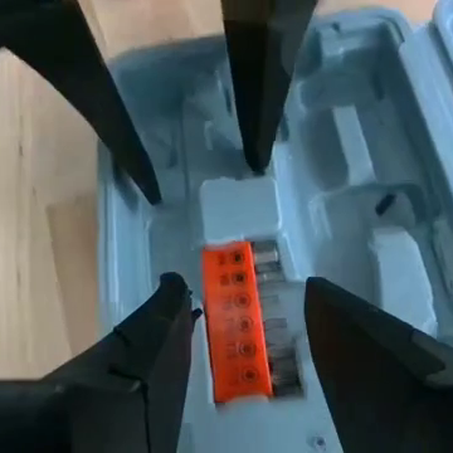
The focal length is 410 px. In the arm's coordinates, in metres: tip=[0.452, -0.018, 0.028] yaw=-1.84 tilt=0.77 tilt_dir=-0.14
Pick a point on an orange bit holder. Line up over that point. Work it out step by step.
Orange bit holder: pixel (235, 318)
Where the gripper would land: (256, 310)
Offset right in the picture: about -0.006 m
Offset up in the picture: about -0.003 m
Picture right, in the arm's axes = (cos(yaw), sin(yaw)) = (cos(-1.84), sin(-1.84)) = (-0.266, -0.964)
Picture up, in the arm's axes = (-sin(yaw), cos(yaw)) = (0.964, -0.266)
Move = offset right * picture right + offset up * picture up = -0.006 * (-0.266, -0.964) + (-0.003) * (0.964, -0.266) = (-0.001, 0.007) m
Goal = tip + move = (0.452, -0.018) + (-0.001, 0.007) = (0.451, -0.011) m
Distance to move = sqrt((-0.001)^2 + 0.007^2) = 0.007 m
Lined up to begin with (within 0.02 m)? 0.007 < 0.02, so yes
